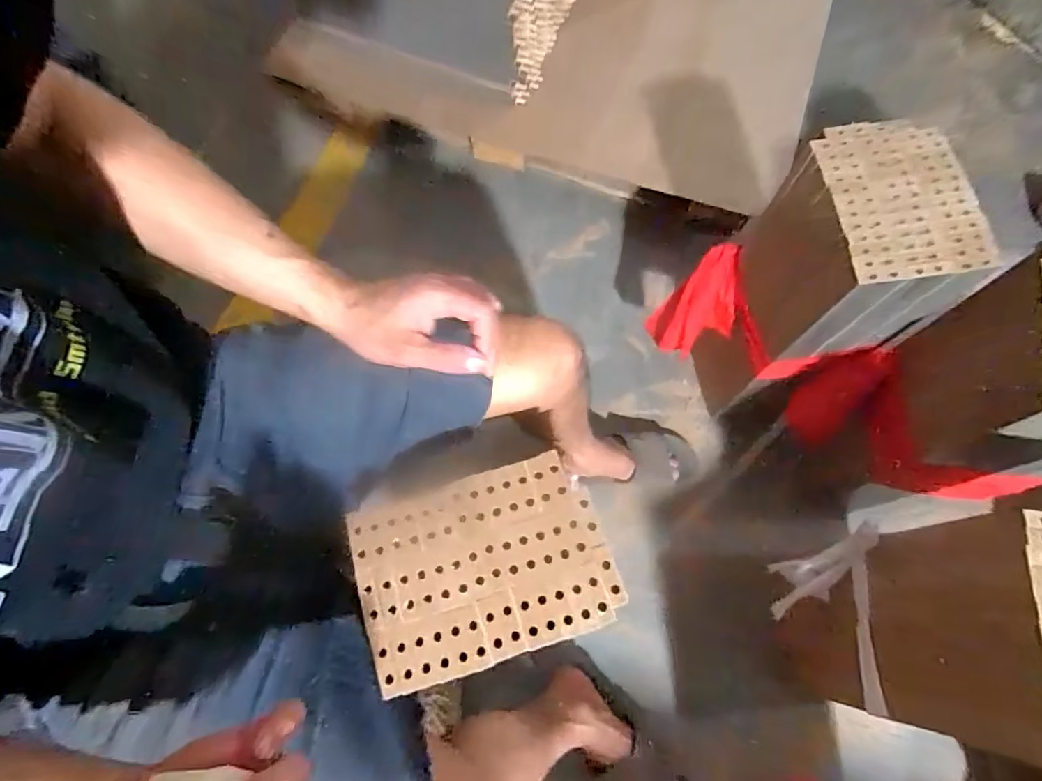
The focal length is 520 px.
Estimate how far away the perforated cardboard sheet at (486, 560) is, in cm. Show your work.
Endpoints: (361, 612), (605, 537)
Actual size ≈ 22.0 cm
Size in the image = √((605 - 361)² + (612 - 537)²) = 255 px
Depth = focal length × actual size / size in the image = 520 × 22.0 / 255 = 44.9 cm
